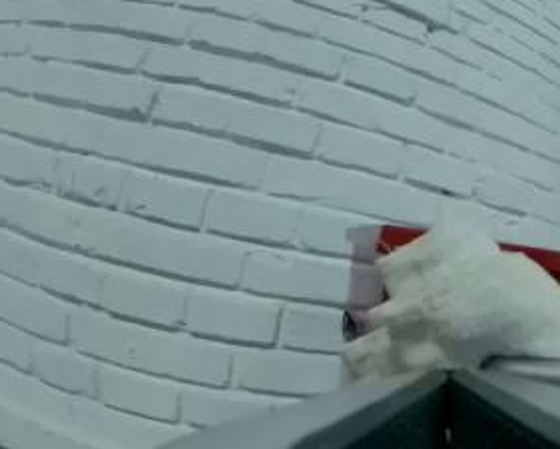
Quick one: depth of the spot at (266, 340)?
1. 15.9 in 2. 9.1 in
1
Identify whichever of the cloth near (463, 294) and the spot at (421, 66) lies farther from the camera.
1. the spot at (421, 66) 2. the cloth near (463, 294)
1
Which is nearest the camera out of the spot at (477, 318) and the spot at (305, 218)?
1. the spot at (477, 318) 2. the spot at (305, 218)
1
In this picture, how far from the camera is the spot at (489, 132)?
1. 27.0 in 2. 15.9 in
2
